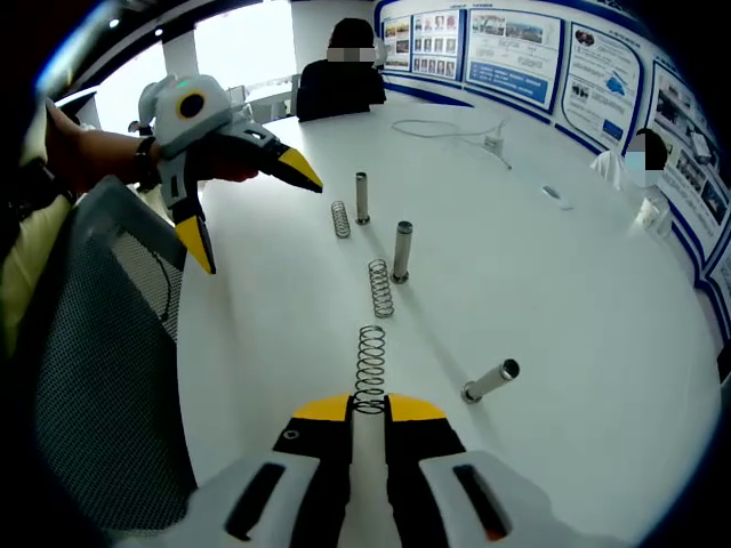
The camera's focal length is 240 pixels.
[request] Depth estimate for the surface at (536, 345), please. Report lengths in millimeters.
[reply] 167 millimeters
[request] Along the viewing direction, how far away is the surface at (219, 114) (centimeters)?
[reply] 14.5 centimeters
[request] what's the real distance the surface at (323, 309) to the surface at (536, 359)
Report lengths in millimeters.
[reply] 185 millimeters
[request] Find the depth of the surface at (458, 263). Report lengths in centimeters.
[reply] 22.4 centimeters
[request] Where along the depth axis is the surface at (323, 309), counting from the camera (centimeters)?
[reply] 19.4 centimeters
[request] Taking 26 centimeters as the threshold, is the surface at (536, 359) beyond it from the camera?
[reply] No
